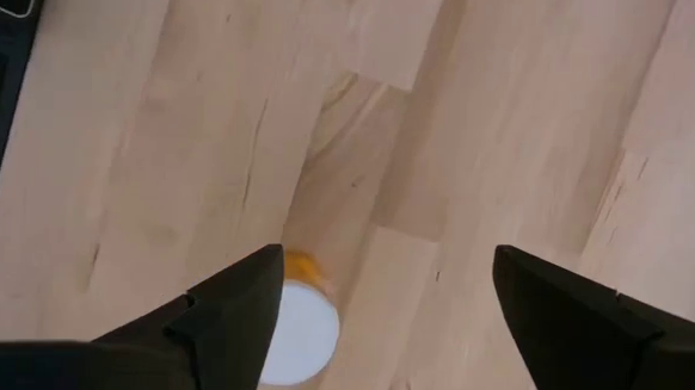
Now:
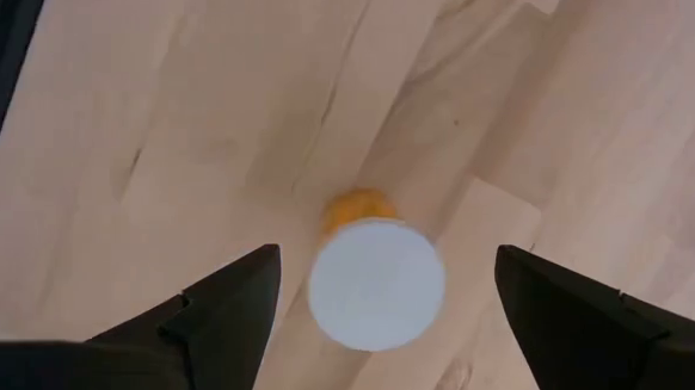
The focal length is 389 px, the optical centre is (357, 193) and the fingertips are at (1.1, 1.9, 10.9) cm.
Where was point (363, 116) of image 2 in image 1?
[277, 192]
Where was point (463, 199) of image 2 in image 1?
[371, 245]
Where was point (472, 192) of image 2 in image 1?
[377, 238]
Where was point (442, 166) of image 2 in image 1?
[348, 221]
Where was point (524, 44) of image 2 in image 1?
[395, 116]
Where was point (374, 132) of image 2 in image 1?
[288, 204]
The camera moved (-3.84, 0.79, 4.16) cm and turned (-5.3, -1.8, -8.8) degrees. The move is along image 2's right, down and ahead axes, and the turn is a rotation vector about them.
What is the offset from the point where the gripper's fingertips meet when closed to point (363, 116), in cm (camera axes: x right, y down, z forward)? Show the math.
In image 1: (277, 192)
Lens distortion: small
Corrected for the turn = (277, 192) rotated by (5.3, 1.8, 8.8) degrees = (293, 145)
Disparity in x = 293 - 363 = -70 px
Pixels from centre = 293 - 357 = -64 px
Depth = (focal length * move right - pixels from centre * move ahead) / disparity = (389 * (-3.84) - (-64) * 4.16) / (-70) = (-1493.76 - (-266.24)) / (-70) = -1227.52 / (-70) = 17.5 cm
Right of the camera = (x - centre x) * depth / focal length = (363 - 357) * 17.5 / 389 = 0.3 cm
Down from the camera = (y - centre y) * depth / focal length = (116 - 193) * 17.5 / 389 = -3.5 cm
From the fingertips = (right, down, depth) - fingertips = (0.3, -3.5, 17.5) - (1.1, 1.9, 10.9) = (-0.8, -5.4, 6.6) cm
Would closing now pinch that exact spot? no
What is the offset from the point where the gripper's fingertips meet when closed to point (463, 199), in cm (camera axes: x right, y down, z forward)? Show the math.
In image 1: (371, 245)
Lens distortion: small
Corrected for the turn = (371, 245) rotated by (5.3, 1.8, 8.8) degrees = (378, 211)
Disparity in x = 378 - 463 = -85 px
Pixels from centre = 378 - 357 = 21 px
Depth = (focal length * move right - pixels from centre * move ahead) / disparity = (389 * (-3.84) - 21 * 4.16) / (-85) = (-1493.76 - 87.36) / (-85) = -1581.12 / (-85) = 18.6 cm
Right of the camera = (x - centre x) * depth / focal length = (463 - 357) * 18.6 / 389 = 5.1 cm
Down from the camera = (y - centre y) * depth / focal length = (199 - 193) * 18.6 / 389 = 0.3 cm
From the fingertips = (right, down, depth) - fingertips = (5.1, 0.3, 18.6) - (1.1, 1.9, 10.9) = (4.0, -1.6, 7.7) cm
Would closing now pinch that exact spot? no
